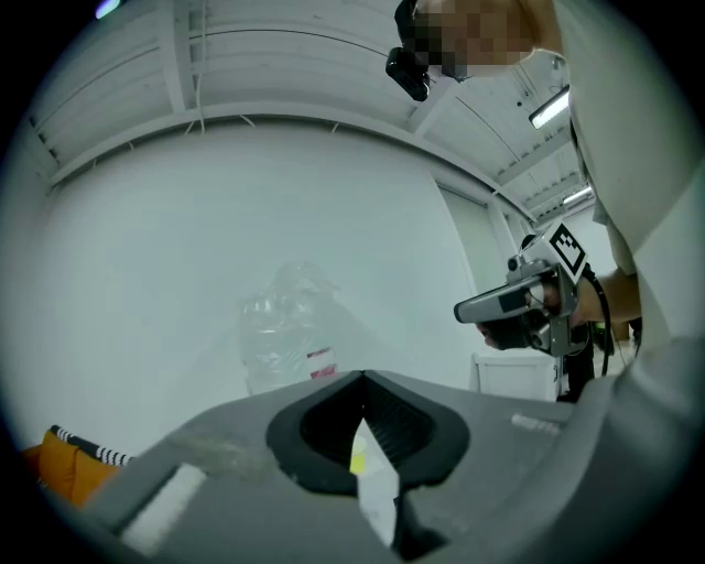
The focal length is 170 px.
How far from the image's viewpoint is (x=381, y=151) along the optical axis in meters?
1.113

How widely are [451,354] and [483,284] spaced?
849mm

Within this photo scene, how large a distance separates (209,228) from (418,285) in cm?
112.5

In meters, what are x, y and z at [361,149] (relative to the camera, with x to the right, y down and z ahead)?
(0.057, -1.016, 1.043)

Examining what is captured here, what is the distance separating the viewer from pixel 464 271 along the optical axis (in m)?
1.112

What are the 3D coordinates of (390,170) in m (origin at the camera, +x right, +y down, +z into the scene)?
(0.271, -0.857, 1.085)

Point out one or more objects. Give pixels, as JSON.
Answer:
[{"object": "yellow cup", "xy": [357, 462]}]

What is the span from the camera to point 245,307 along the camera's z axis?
61.1 centimetres

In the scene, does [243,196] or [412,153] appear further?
[412,153]

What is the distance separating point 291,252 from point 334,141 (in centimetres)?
93.2

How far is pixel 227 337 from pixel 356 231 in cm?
78.6

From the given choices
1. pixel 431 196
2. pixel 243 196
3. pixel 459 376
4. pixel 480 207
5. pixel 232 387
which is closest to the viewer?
pixel 232 387

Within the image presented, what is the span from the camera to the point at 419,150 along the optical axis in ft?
4.269

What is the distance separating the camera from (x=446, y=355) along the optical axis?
0.889 m

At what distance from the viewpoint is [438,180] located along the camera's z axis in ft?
4.545

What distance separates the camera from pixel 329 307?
0.736 m

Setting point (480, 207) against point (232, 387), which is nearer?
point (232, 387)

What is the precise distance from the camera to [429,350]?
853 millimetres
